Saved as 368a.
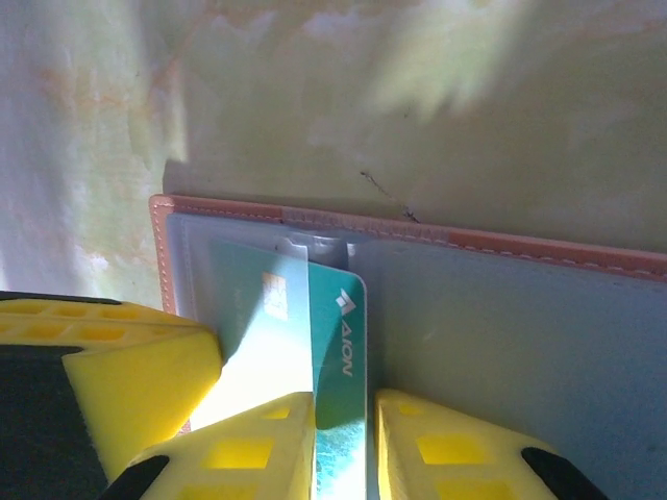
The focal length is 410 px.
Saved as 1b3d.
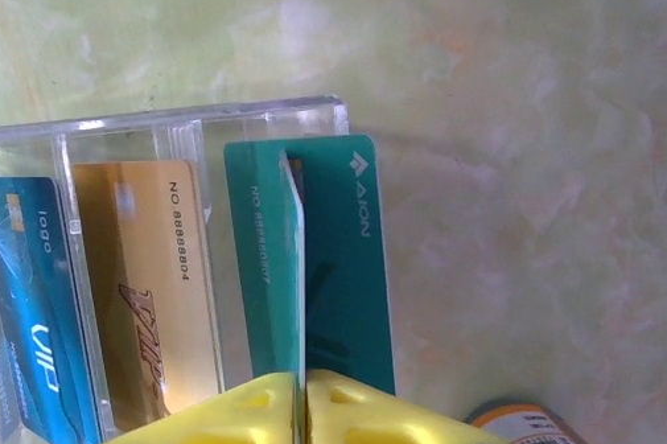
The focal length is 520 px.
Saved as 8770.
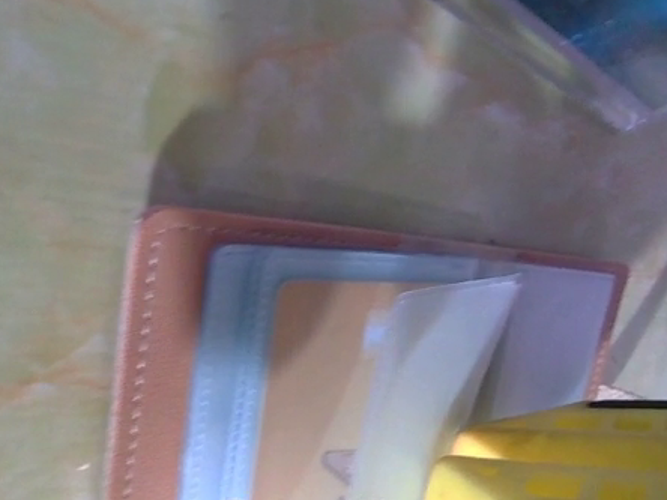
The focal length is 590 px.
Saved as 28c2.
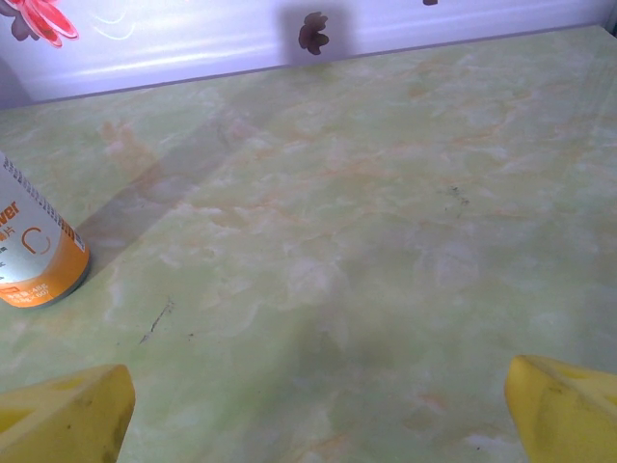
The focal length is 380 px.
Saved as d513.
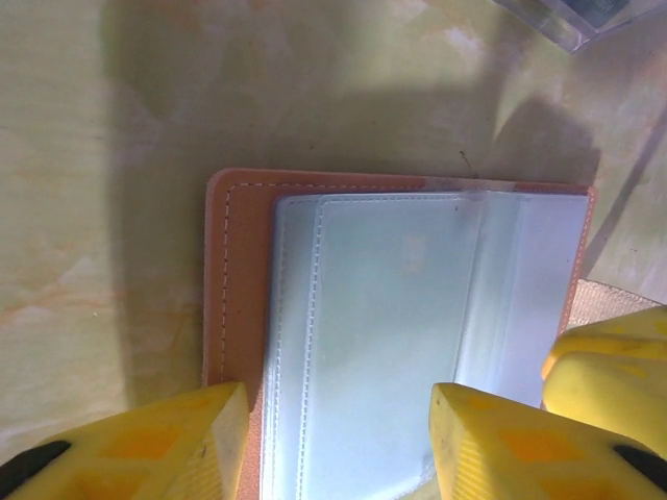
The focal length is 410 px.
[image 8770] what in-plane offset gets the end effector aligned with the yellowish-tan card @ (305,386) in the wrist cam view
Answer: Right 0.0in, then up 0.2in.
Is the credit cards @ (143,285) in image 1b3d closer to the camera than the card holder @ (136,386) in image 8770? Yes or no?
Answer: No.
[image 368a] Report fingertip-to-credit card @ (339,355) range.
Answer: 0.6in.
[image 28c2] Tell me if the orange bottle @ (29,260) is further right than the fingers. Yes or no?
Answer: No.
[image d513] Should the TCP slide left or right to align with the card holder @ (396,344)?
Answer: Right.
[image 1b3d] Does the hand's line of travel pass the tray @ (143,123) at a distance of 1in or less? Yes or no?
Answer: No.
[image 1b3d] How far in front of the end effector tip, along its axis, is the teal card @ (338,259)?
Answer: 0.7in.
